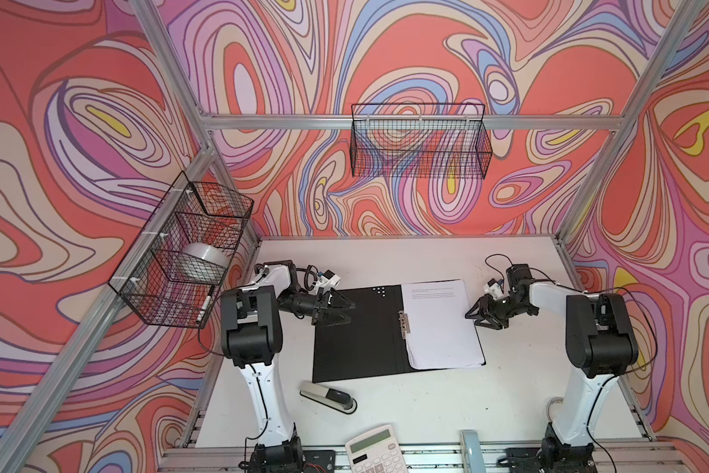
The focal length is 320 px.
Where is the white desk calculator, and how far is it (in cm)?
(377, 460), 73.8 cm
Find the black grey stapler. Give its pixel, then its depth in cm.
(340, 401), 78.8 cm
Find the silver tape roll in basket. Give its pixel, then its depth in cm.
(203, 261), 71.6 cm
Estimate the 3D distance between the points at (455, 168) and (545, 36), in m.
0.40
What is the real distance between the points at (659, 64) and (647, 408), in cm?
88.4
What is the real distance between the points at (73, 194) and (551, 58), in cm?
108.2
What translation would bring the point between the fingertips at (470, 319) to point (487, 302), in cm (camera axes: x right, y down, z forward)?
2.8, -6.3, -8.5
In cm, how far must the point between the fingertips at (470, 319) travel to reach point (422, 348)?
17.9
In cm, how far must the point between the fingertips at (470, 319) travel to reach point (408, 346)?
21.4
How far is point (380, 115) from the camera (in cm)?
93.4
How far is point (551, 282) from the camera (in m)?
0.73
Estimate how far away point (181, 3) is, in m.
0.73
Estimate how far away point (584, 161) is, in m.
1.05
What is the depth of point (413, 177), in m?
1.11
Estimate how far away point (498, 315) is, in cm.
90.0
